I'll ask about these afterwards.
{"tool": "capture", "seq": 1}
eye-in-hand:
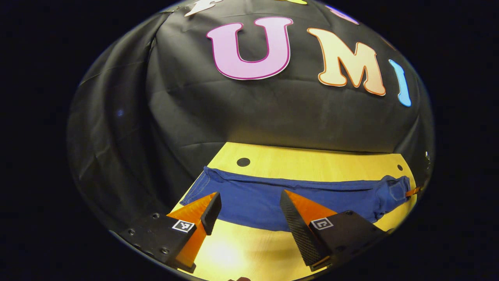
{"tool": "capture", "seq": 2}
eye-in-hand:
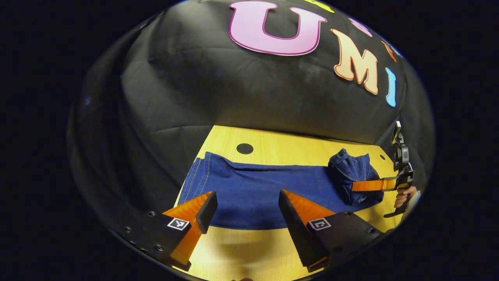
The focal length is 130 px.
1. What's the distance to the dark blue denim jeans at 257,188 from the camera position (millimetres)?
174
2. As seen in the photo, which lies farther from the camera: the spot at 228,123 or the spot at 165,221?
spot at 228,123
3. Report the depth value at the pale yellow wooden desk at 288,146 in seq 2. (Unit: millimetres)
277
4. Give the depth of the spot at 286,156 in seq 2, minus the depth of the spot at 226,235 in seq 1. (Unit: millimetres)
102
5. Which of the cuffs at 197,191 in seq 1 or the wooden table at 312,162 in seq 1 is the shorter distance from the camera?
cuffs
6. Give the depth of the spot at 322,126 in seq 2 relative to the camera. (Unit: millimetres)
277
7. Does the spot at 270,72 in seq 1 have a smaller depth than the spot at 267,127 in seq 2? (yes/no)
Yes
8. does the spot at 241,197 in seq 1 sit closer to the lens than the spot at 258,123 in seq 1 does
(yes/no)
Yes
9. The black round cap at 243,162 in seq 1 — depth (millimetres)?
311
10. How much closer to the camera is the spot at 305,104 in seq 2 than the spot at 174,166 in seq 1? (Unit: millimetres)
234
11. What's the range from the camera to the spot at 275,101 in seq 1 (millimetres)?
243
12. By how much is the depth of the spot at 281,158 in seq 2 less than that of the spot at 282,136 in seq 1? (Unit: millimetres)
61
